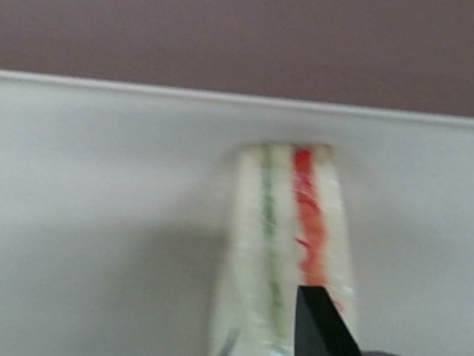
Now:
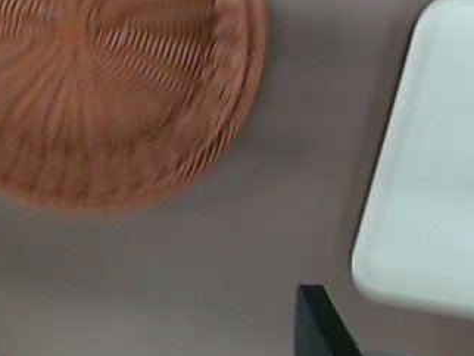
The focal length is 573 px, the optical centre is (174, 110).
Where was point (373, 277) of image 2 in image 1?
out of view
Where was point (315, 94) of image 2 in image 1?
out of view
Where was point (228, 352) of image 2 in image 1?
out of view
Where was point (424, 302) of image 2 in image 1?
out of view
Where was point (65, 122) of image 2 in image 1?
out of view
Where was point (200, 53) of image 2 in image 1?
out of view
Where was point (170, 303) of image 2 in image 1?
out of view
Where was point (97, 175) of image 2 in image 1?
out of view
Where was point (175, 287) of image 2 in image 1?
out of view
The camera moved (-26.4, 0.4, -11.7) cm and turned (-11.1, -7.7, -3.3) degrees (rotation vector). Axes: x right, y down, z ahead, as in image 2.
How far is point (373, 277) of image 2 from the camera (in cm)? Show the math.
Same point in image 1: out of view, so can't triangulate
Estimated depth ≈ 50.4 cm
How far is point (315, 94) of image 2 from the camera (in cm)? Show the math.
Same point in image 1: out of view, so can't triangulate
Estimated depth ≈ 45.9 cm
